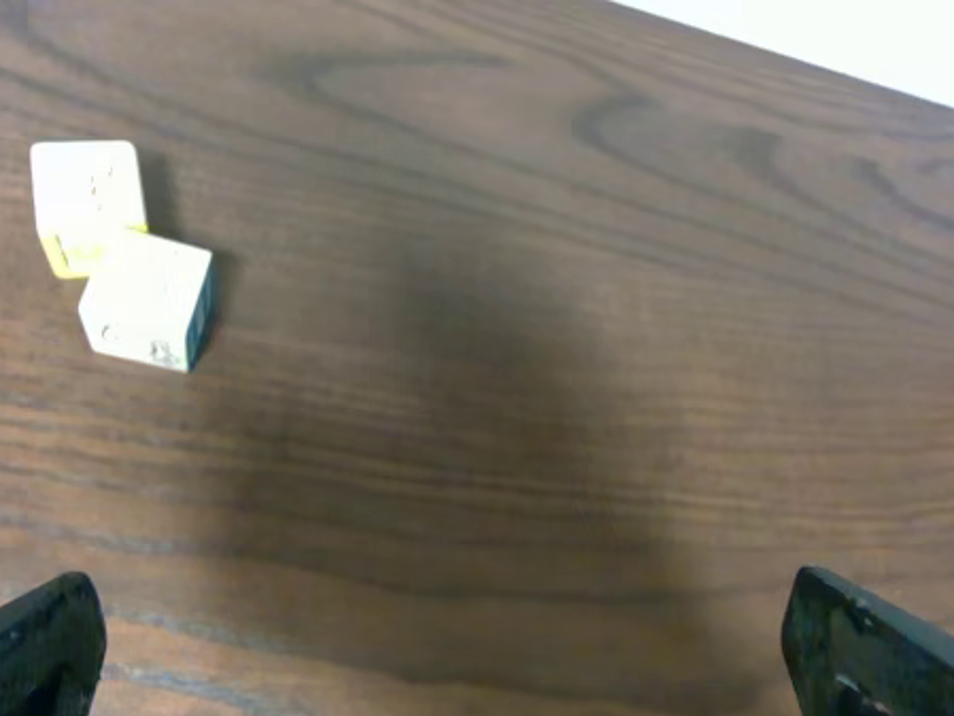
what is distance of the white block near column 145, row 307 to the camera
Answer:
19.9 centimeters
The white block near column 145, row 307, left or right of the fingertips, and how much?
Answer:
8.3 centimeters left
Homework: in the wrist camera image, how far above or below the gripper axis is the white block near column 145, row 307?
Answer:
0.8 centimeters up
